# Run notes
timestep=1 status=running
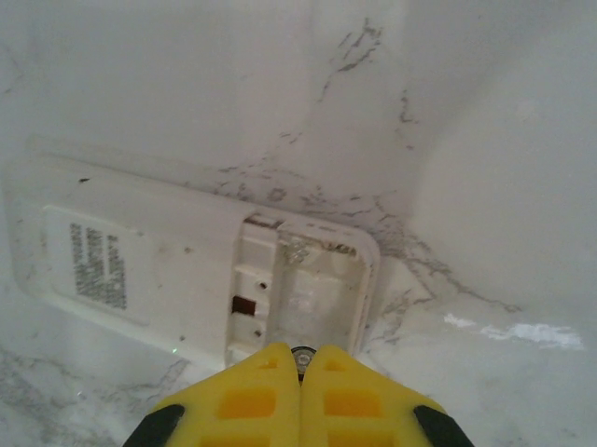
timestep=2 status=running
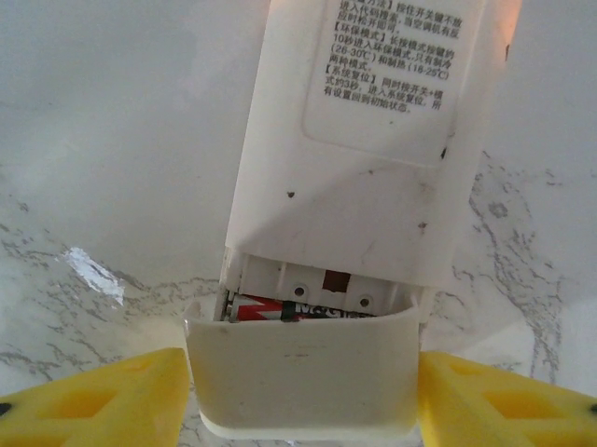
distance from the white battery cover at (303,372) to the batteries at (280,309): 1.5 centimeters
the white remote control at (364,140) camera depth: 7.7 centimeters
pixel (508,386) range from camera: 7.0 centimeters
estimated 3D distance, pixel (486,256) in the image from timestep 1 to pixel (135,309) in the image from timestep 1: 10.3 centimeters
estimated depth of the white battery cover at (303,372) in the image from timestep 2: 8.0 centimeters
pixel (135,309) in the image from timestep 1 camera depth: 11.4 centimeters
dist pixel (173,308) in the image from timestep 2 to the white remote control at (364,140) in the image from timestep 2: 6.4 centimeters
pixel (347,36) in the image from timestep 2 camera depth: 7.4 centimeters
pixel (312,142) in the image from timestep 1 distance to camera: 10.0 centimeters
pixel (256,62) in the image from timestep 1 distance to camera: 9.9 centimeters
